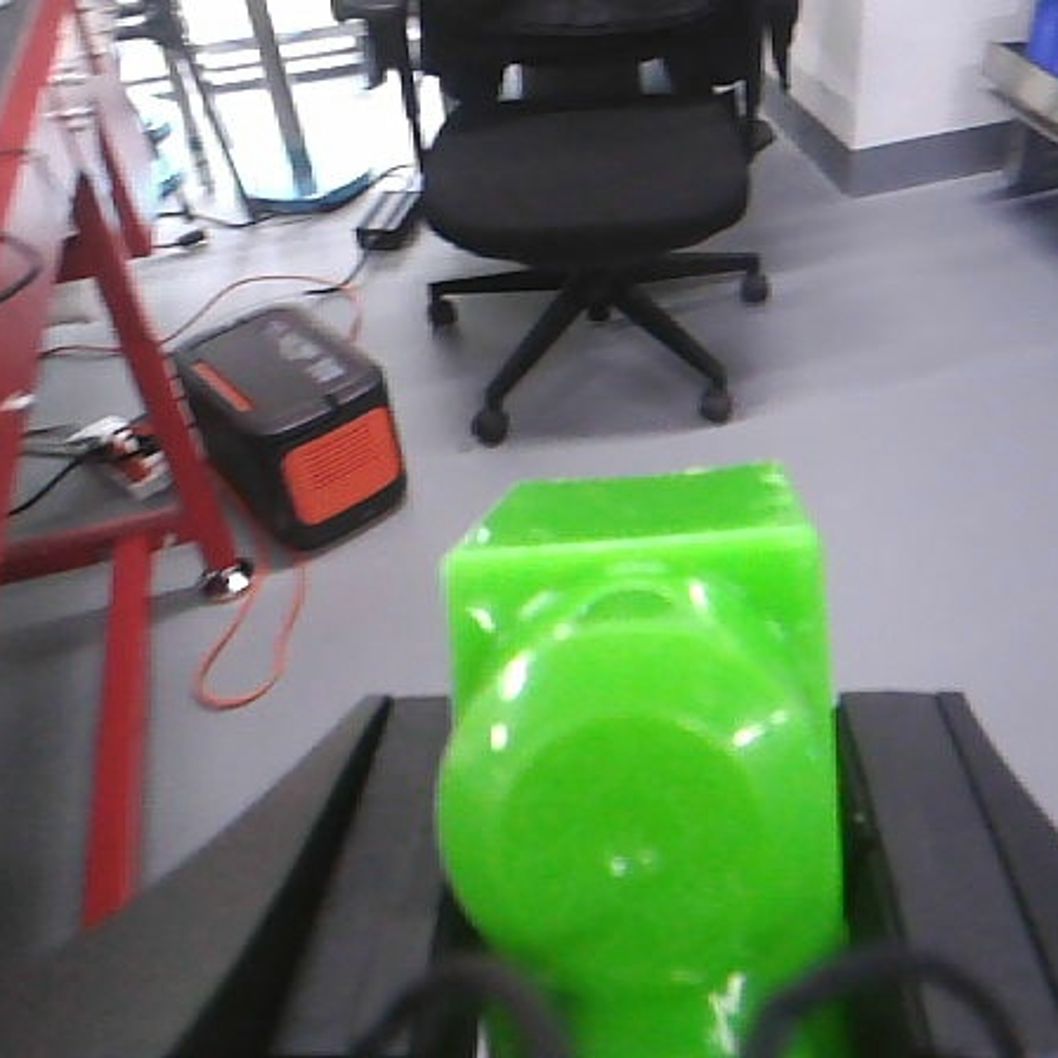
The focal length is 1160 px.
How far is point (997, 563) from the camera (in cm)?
166.1
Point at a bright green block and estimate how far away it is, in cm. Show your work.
Location: (641, 780)
Edges: (442, 776), (834, 756)
Span in pixels = √((834 − 442)² + (776 − 756)²) = 393 px
Actual span ≈ 3.0 cm
Depth = focal length × actual span / span in pixels = 1160 × 3.0 / 393 = 8.9 cm
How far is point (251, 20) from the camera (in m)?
2.447
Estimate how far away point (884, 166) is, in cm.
249.8
